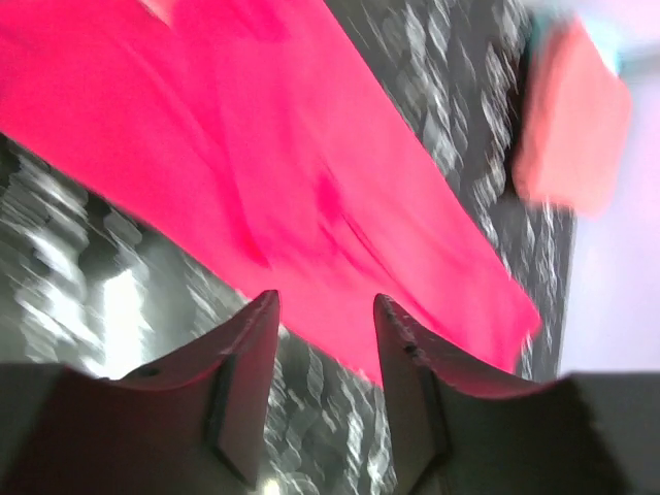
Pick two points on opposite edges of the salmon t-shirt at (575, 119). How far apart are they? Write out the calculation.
Real size ~ 20.7 cm
Edges: (561, 205), (590, 38)
Apparent size = sqrt((590 - 561)**2 + (205 - 38)**2) = 169 px
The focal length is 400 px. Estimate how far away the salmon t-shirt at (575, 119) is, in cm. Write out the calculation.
Depth = focal length * real size / apparent size = 400 * 20.7 / 169 = 49.0 cm
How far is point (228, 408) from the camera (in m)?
0.079
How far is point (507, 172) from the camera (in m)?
0.507
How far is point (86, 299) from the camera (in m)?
0.236
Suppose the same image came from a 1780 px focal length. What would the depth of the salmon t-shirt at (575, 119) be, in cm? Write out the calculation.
Depth = focal length * real size / apparent size = 1780 * 20.7 / 169 = 218.0 cm
